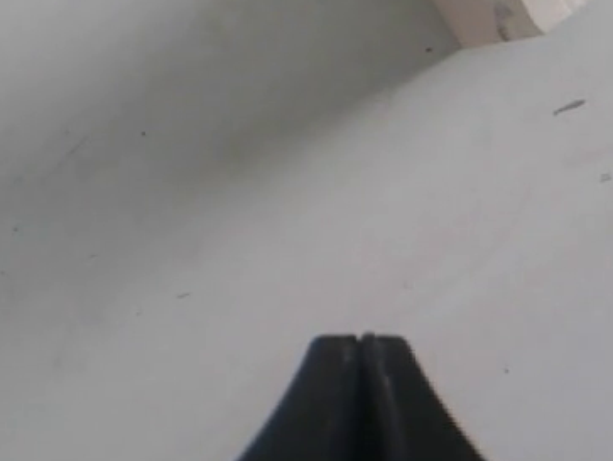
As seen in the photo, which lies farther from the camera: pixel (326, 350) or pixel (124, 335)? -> pixel (124, 335)
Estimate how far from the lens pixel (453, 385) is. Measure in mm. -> ~329 mm
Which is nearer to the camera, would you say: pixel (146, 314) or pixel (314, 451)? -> pixel (314, 451)
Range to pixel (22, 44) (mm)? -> ~292 mm
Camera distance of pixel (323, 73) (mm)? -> ~303 mm
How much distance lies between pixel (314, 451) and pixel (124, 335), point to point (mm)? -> ~236 mm
